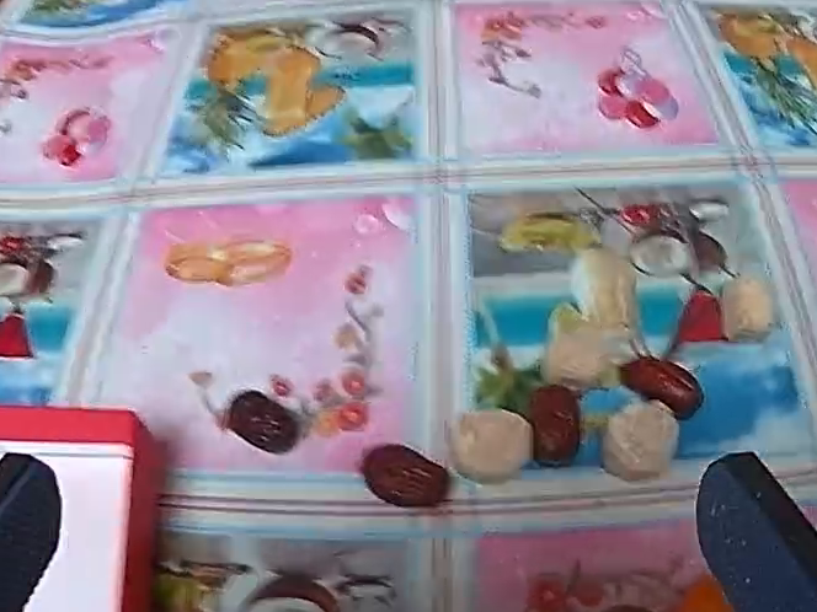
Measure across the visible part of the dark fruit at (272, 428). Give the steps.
Real span ≈ 2.6 cm
Edge pixels: (232, 401), (295, 444)
Span in the image = √((295 - 232)² + (444 - 401)²) = 76 px
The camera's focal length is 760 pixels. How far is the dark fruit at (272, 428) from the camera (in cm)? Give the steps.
Depth = focal length · real span / span in the image = 760 · 2.6 / 76 = 26.0 cm
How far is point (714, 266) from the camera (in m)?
0.285
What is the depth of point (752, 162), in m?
0.317
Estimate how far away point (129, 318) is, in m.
0.301
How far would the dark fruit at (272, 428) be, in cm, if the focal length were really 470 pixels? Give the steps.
Depth = focal length · real span / span in the image = 470 · 2.6 / 76 = 16.1 cm
